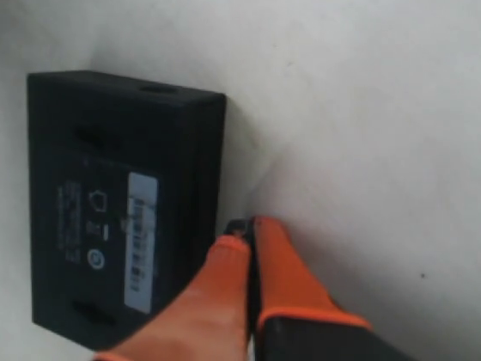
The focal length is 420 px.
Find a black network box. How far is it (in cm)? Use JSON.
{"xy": [112, 206], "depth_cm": 11.1}
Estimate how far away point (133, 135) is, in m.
0.10
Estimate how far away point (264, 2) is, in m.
0.11
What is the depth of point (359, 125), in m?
0.11
